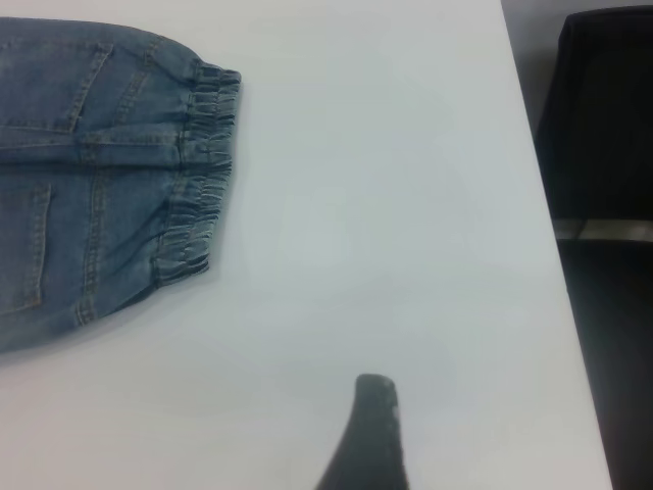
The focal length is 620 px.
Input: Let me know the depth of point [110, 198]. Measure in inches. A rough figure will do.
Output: ~19 in
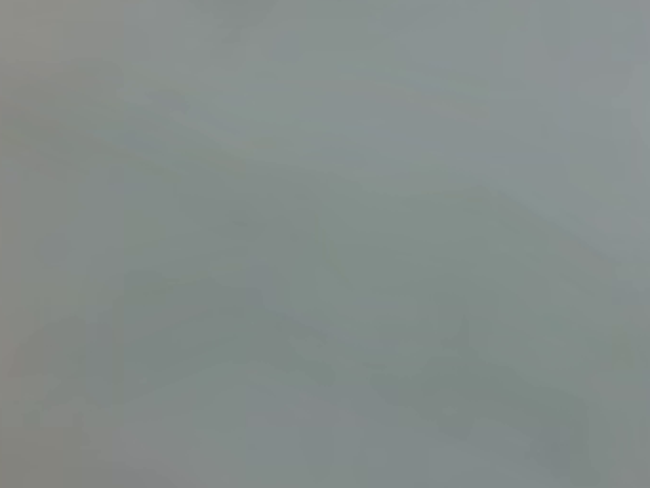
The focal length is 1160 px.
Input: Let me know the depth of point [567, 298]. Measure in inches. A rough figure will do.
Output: ~17 in
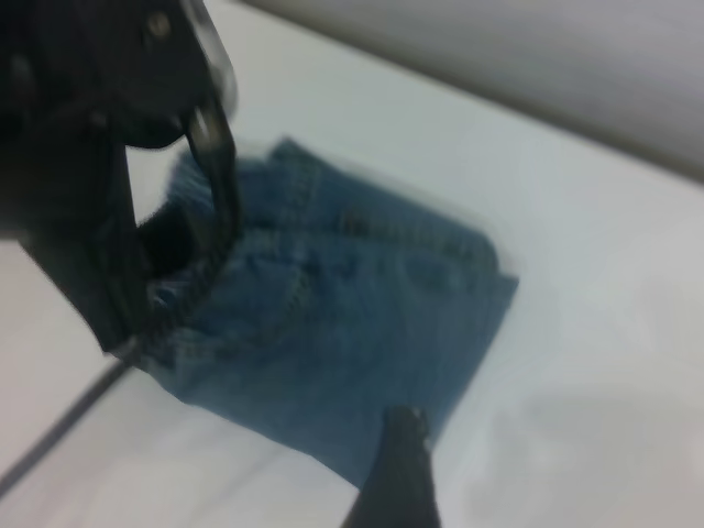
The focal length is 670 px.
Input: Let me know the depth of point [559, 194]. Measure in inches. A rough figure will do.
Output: ~20 in
